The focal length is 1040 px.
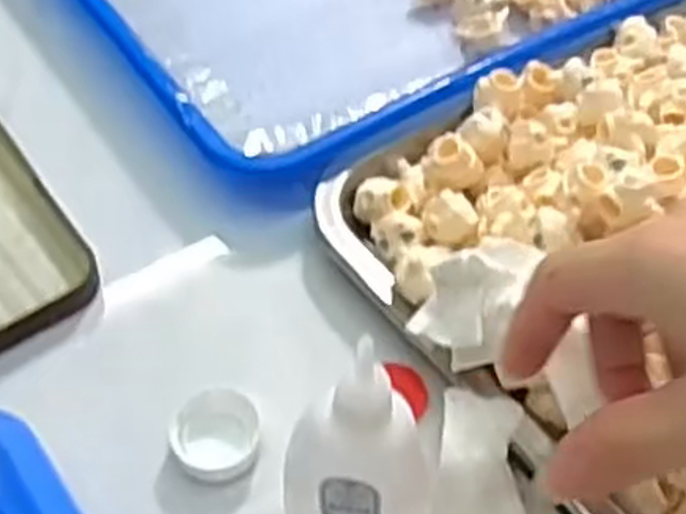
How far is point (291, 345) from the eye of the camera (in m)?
0.389

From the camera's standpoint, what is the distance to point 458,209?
0.397 meters

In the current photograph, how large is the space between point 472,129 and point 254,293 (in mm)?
110

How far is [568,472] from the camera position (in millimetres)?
272

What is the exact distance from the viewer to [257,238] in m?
0.424

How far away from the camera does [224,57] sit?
49.0 cm

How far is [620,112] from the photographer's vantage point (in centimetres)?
40.3

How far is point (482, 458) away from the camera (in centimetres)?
34.2

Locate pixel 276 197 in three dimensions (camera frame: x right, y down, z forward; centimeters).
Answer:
(-2.7, -2.5, 43.4)

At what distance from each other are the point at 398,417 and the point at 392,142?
0.165 metres

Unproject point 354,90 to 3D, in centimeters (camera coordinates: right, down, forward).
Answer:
(0.6, -7.7, 47.5)

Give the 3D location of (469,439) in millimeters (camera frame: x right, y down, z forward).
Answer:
(42, 59, 345)

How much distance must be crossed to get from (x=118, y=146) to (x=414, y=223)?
13.8 centimetres

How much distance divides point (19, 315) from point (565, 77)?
9.42 inches

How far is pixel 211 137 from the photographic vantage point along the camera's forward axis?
42.7 centimetres

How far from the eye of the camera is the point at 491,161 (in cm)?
42.4
